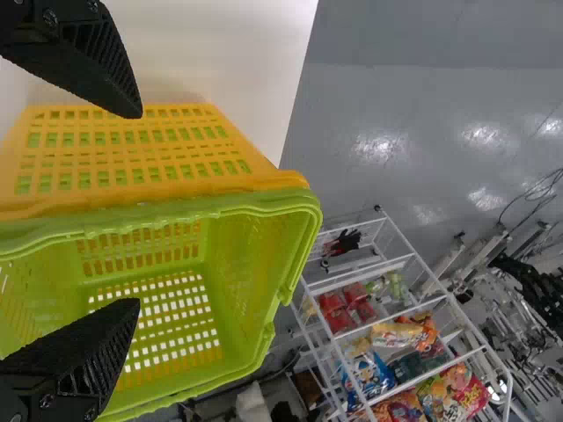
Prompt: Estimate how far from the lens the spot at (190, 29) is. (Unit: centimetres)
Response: It's roughly 34.7 centimetres from the lens.

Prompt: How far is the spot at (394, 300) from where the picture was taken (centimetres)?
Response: 196.8 centimetres, roughly.

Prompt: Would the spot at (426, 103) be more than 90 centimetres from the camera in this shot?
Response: yes

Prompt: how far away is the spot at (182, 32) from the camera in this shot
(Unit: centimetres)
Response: About 34.5 centimetres.

